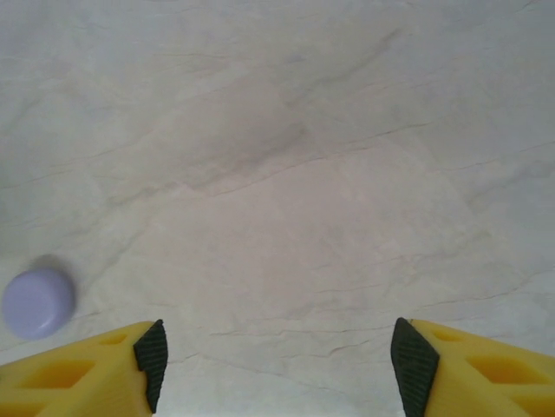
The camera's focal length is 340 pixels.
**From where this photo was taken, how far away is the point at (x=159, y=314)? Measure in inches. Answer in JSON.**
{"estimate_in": 9.6}

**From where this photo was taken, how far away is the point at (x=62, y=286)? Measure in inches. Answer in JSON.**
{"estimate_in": 9.5}

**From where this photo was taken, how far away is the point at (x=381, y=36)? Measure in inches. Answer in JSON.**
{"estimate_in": 9.4}

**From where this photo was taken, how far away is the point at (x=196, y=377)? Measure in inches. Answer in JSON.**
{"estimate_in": 9.3}

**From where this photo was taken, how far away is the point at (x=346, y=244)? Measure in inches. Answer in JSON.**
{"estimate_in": 9.0}

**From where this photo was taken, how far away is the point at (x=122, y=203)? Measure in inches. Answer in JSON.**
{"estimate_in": 10.0}

